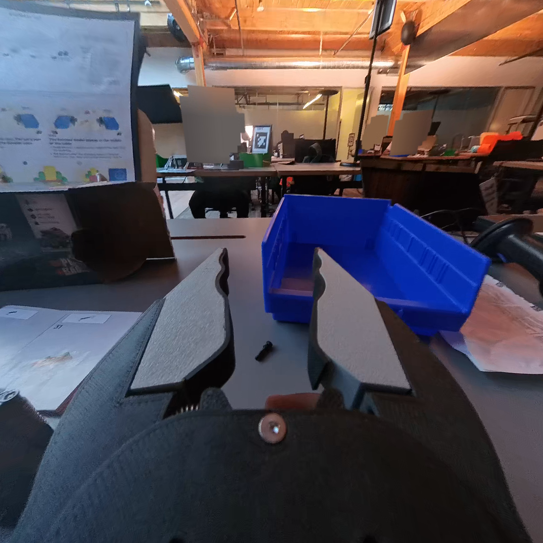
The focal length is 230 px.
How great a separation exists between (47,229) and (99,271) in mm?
80

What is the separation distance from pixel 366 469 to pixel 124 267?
0.424 meters

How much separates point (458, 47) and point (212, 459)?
21.356ft

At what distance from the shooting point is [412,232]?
346mm

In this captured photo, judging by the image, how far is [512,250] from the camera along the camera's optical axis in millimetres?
375

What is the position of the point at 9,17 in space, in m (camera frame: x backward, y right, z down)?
(-0.443, -0.510, -0.493)

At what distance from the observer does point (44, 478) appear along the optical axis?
45 millimetres

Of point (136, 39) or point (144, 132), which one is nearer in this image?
point (144, 132)

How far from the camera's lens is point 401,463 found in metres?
0.045

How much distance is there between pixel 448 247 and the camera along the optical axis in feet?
0.863

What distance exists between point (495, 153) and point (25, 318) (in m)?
5.360

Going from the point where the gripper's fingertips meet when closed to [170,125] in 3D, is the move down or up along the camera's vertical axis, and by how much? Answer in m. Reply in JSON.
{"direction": "up", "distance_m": 0.953}

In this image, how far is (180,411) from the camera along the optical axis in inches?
2.48

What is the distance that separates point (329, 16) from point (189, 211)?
5294 mm

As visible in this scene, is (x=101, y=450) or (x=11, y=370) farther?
(x=11, y=370)

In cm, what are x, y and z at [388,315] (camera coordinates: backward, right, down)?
(-8.5, 4.4, 1.6)

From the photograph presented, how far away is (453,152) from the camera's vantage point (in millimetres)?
4037

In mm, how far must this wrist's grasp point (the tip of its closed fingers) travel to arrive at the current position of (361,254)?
362

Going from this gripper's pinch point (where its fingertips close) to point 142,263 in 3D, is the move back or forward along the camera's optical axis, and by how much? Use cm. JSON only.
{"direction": "forward", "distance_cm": 23.4}

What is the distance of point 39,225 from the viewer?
306mm

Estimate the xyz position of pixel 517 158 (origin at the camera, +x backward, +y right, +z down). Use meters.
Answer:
(-2.572, 2.773, -1.276)

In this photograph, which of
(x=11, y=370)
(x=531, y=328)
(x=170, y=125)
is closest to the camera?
(x=11, y=370)

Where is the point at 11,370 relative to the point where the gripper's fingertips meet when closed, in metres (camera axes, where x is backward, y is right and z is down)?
(-0.065, -0.248, 0.109)

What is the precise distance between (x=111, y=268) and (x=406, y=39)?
7.329 meters

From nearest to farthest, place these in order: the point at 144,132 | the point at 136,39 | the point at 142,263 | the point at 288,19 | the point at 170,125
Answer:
the point at 142,263, the point at 144,132, the point at 136,39, the point at 170,125, the point at 288,19

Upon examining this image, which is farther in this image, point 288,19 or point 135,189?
point 288,19

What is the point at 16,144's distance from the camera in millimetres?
405
